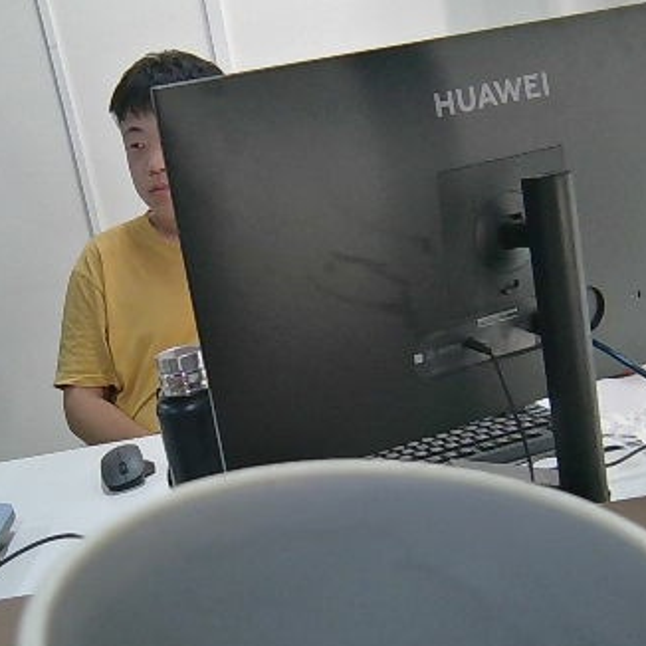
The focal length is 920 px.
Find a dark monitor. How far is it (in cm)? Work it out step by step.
Position in the image: (347, 185)
Endpoints: (441, 38), (507, 411)
Apparent size = √((507 − 441)² + (411 − 38)²) = 379 px
Physical size ≈ 31.6 cm
Distance = focal length × physical size ÷ apparent size = 920 × 31.6 ÷ 379 = 76.7 cm
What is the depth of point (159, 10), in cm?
236.2
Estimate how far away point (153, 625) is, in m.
0.131
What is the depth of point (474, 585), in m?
0.140
